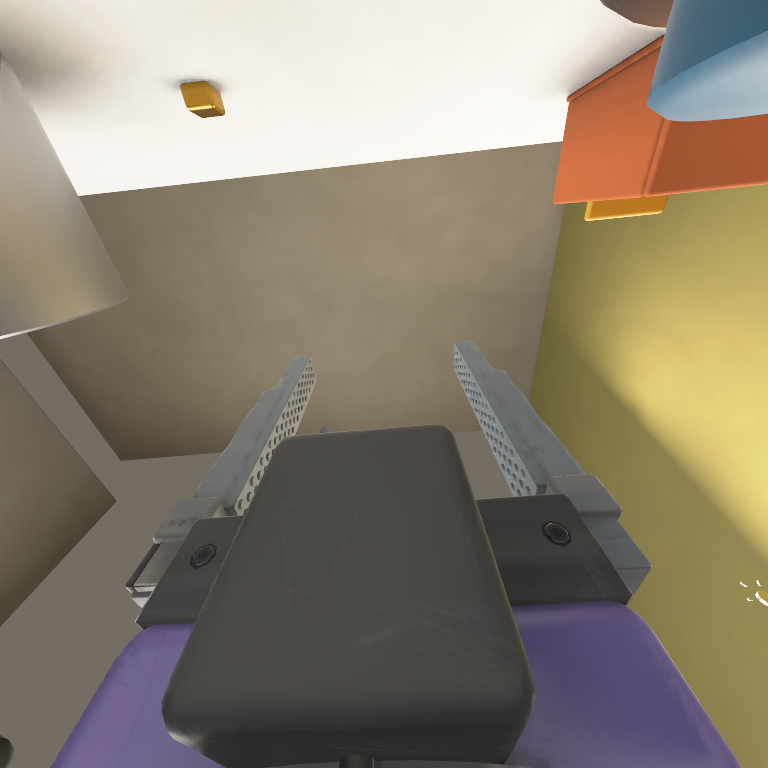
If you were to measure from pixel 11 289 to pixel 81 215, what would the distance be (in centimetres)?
4.7

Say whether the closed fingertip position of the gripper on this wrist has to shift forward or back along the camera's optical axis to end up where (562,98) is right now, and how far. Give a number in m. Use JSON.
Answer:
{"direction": "forward", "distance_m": 0.043}

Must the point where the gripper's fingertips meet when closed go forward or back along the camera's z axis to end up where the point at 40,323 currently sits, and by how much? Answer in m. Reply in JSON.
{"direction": "back", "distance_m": 0.064}

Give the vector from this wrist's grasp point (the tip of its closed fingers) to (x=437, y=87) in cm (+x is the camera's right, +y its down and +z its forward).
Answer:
(3.2, -16.0, 0.1)

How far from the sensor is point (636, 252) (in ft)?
3.402

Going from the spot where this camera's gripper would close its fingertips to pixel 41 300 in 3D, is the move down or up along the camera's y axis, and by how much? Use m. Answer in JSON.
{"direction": "up", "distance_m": 0.017}

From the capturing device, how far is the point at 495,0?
0.103m

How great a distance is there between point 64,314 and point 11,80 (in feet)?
0.270

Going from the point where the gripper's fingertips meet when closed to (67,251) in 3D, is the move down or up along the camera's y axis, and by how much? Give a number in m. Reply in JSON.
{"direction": "up", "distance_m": 0.038}

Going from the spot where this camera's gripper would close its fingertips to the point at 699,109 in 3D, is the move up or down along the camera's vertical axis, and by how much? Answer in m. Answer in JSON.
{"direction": "up", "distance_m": 0.054}

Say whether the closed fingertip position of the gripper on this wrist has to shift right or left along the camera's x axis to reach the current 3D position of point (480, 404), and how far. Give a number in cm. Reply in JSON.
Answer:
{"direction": "right", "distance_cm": 4.0}

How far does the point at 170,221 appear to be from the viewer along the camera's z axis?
5.493 feet

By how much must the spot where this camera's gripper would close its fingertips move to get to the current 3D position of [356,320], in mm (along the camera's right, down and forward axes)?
(-187, -420, 1813)

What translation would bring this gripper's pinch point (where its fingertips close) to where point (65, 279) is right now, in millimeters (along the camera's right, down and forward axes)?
(-121, -27, -57)

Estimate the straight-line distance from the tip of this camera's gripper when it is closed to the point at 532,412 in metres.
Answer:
0.088

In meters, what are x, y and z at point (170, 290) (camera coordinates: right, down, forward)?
(-1.367, -0.599, 1.863)

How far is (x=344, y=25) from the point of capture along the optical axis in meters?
0.107

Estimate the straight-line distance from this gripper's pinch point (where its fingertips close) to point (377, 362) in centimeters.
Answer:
197.8

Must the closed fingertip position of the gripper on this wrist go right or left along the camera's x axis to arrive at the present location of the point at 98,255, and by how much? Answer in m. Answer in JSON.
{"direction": "left", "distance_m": 0.124}

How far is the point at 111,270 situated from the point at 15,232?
3.7 cm
